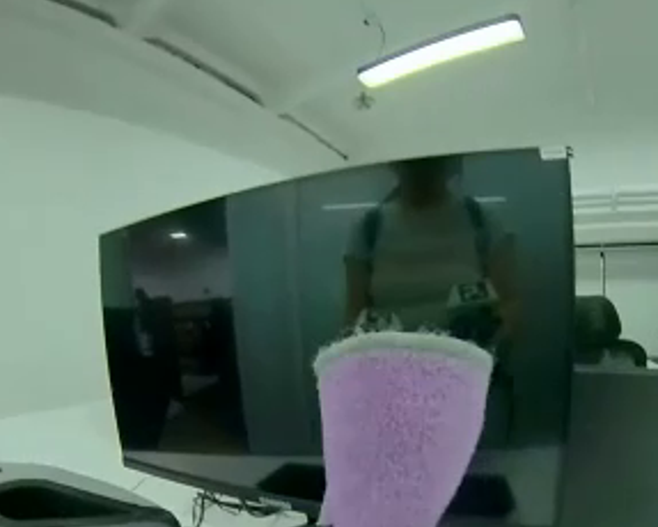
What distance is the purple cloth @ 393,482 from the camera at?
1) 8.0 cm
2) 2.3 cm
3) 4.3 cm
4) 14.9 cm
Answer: 1
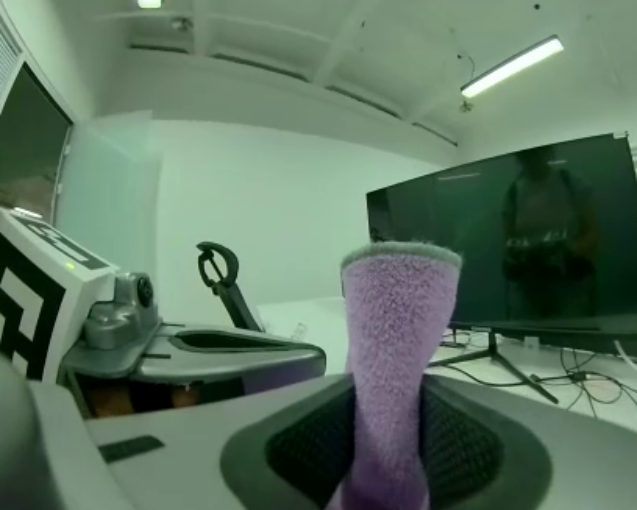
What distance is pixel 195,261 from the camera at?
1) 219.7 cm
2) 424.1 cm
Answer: 1
